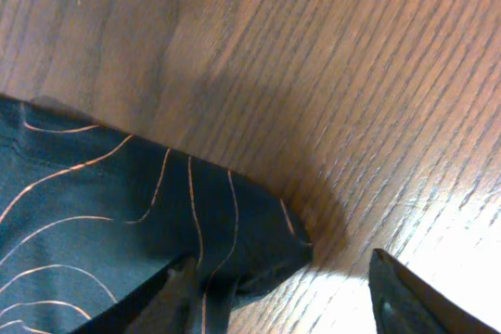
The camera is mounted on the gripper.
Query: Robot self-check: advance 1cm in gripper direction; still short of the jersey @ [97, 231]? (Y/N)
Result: Y.
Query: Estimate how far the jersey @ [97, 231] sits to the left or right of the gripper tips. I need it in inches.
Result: left 2.8
